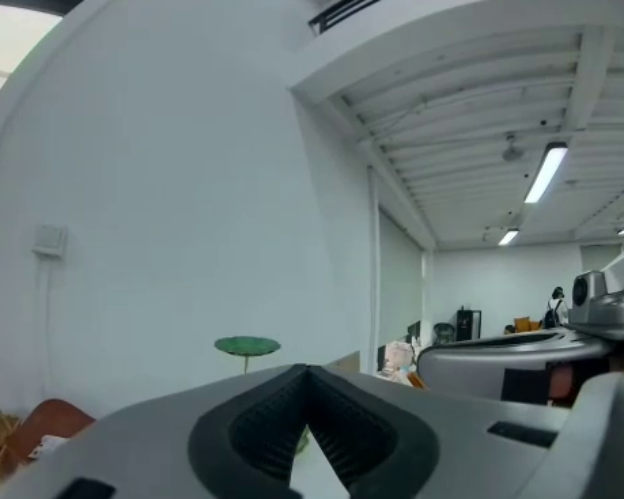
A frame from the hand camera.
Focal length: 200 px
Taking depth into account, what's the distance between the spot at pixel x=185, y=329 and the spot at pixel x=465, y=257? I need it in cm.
approx 584.0 centimeters
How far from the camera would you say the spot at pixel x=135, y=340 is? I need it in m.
Looks like 0.453 meters.
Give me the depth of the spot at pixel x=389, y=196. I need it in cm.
Maybe 253.3 centimeters.
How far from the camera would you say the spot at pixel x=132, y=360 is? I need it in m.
0.432 meters from the camera.
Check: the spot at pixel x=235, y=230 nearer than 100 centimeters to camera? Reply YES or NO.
YES
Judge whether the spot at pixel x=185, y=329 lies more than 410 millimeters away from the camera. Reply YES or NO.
YES
